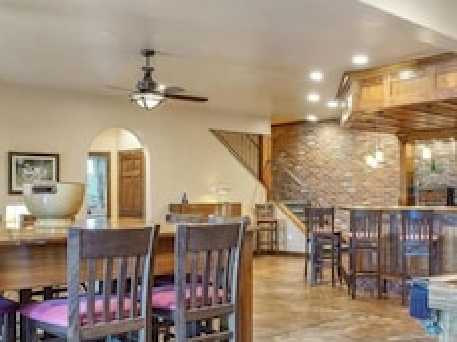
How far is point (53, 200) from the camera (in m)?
2.97
